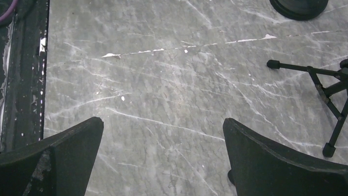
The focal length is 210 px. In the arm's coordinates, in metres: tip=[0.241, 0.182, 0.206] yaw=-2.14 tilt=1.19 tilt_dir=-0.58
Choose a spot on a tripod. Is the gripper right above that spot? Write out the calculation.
Tripod: pixel (339, 88)
Spot straight below the gripper: (165, 147)
Offset right in the picture ≈ 0.265 m
Offset up in the picture ≈ 0.083 m
Picture right, in the arm's axes = (cos(yaw), sin(yaw)) = (cos(-2.14), sin(-2.14)) = (-0.539, -0.842)
Picture up, in the arm's axes = (-sin(yaw), cos(yaw)) = (0.842, -0.539)
Move = offset right · picture right + offset up · picture up = 0.265 · (-0.539, -0.842) + 0.083 · (0.842, -0.539) = (-0.073, -0.268) m
Target = tip + move = (0.241, 0.182) + (-0.073, -0.268) = (0.168, -0.086) m
Length of the move = √((-0.073)² + (-0.268)²) = 0.278 m
Lined up (within 0.02 m)? 0.278 ≥ 0.02, so no
